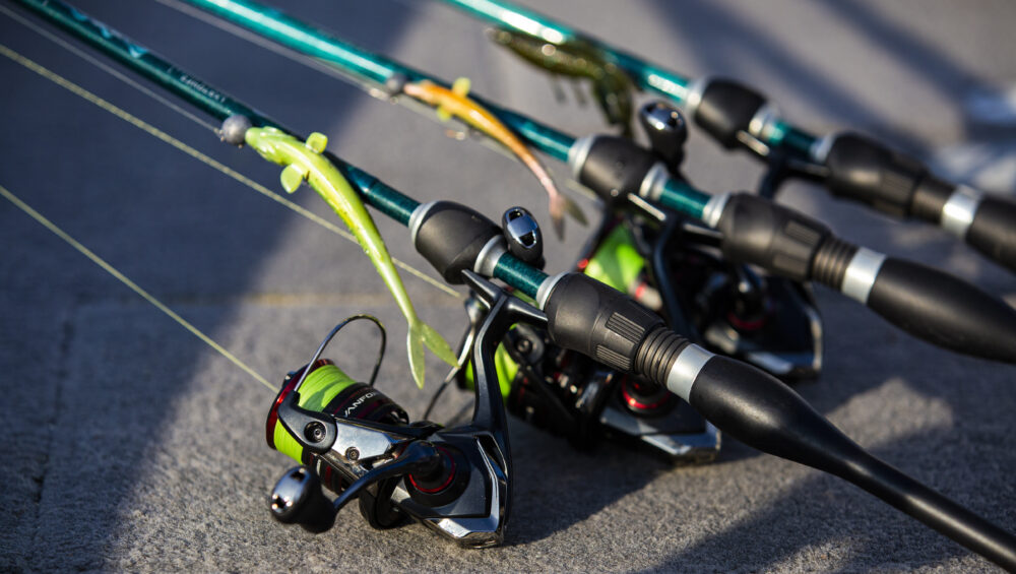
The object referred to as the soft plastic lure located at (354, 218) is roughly 13 cm long.
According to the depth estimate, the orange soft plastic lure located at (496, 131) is 70 cm from the camera.
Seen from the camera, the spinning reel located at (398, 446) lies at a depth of 55 cm.
